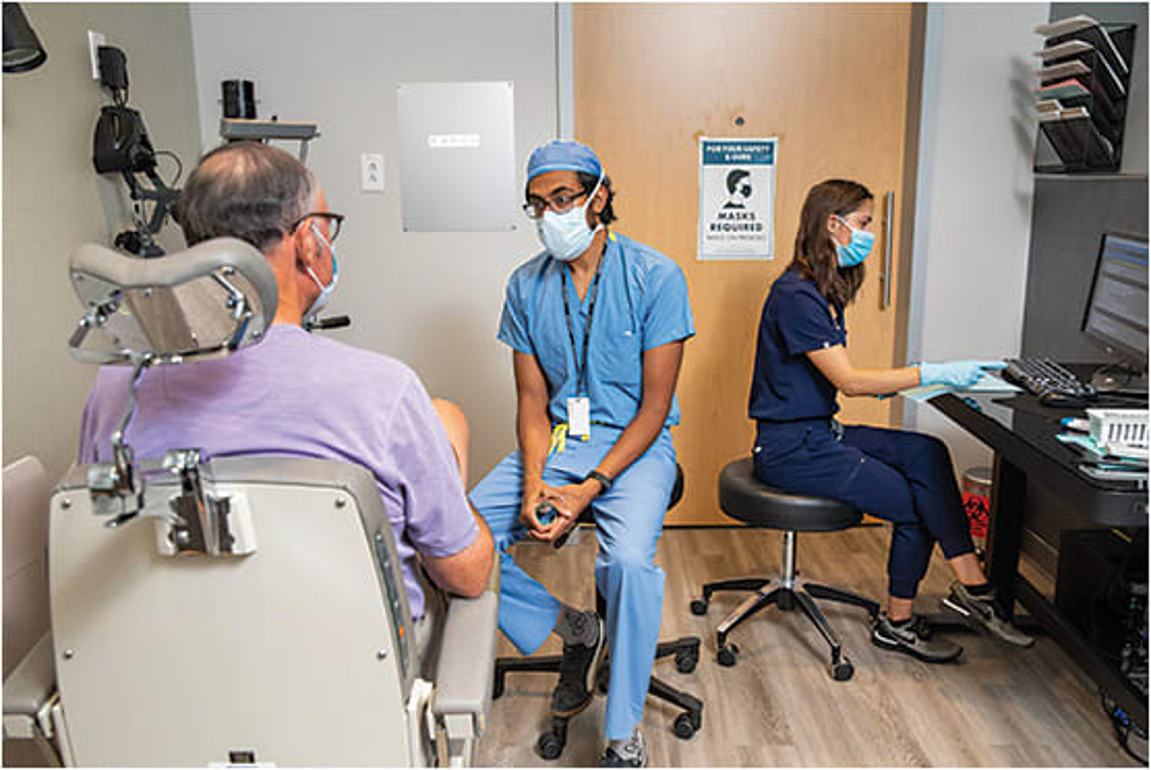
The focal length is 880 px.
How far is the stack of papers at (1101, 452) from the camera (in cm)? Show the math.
Endpoints: (1056, 439), (1147, 461)
Physical size ≈ 17.3 cm
Size in the image = sqrt((1147 - 1056)^2 + (461 - 439)^2) = 94 px
Distance = focal length * physical size / size in the image = 880 * 17.3 / 94 = 162.0 cm
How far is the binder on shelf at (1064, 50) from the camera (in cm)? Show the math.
Endpoints: (1036, 58), (1089, 43)
Physical size ≈ 15.0 cm
Size in the image = sqrt((1089 - 1036)^2 + (58 - 43)^2) = 55 px
Distance = focal length * physical size / size in the image = 880 * 15.0 / 55 = 240.0 cm
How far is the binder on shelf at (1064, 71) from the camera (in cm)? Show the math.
Endpoints: (1038, 76), (1089, 67)
Physical size ≈ 14.2 cm
Size in the image = sqrt((1089 - 1038)^2 + (76 - 67)^2) = 52 px
Distance = focal length * physical size / size in the image = 880 * 14.2 / 52 = 240.3 cm
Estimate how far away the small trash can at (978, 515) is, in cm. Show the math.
Endpoints: (978, 467), (978, 552)
Physical size ≈ 27.3 cm
Size in the image = 552 - 467 = 85 px
Distance = focal length * physical size / size in the image = 880 * 27.3 / 85 = 282.6 cm
